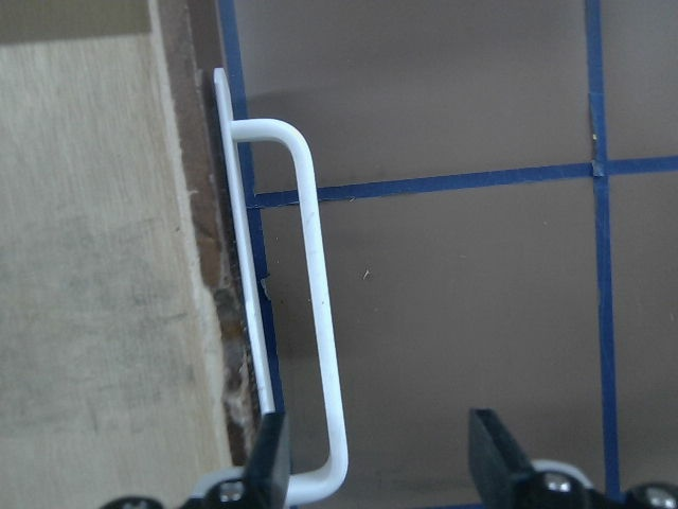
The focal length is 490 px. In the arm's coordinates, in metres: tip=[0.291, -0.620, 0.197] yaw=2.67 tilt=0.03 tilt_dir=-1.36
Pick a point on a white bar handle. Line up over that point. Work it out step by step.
White bar handle: pixel (309, 487)
Going straight down, the gripper lands at: (364, 318)
Offset right in the picture ~ -0.028 m
Offset up in the picture ~ -0.048 m
Picture right, in the arm's axes = (cos(yaw), sin(yaw)) = (cos(2.67), sin(2.67)) = (-0.891, 0.454)
Picture up, in the arm's axes = (-sin(yaw), cos(yaw)) = (-0.454, -0.891)
Move = offset right * picture right + offset up * picture up = -0.028 * (-0.891, 0.454) + (-0.048) * (-0.454, -0.891) = (0.047, 0.030) m
Goal = tip + move = (0.291, -0.620) + (0.047, 0.030) = (0.338, -0.590) m
Length of the move = sqrt(0.047**2 + 0.030**2) = 0.056 m
Lined up already (within 0.02 m)? 0.056 >= 0.02, so no
